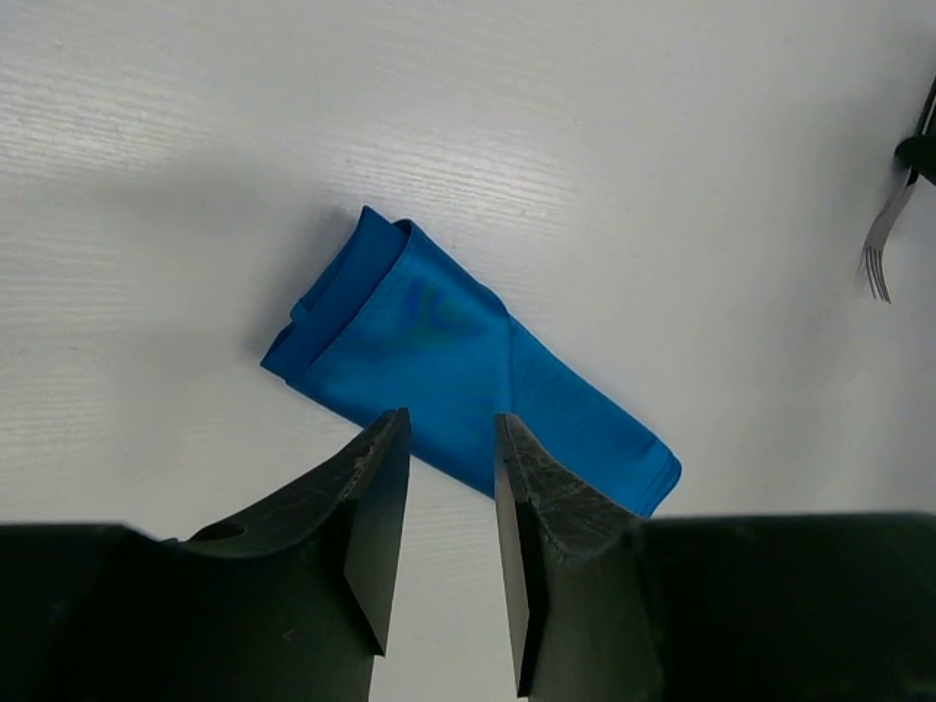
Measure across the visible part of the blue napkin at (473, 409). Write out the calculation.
Real size ≈ 8.3 cm
Edge pixels: (434, 465), (529, 332)
Apparent size = sqrt((529 - 434)^2 + (465 - 332)^2) = 163 px
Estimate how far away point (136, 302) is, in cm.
22.5
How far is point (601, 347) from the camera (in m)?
0.34
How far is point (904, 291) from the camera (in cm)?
46.4
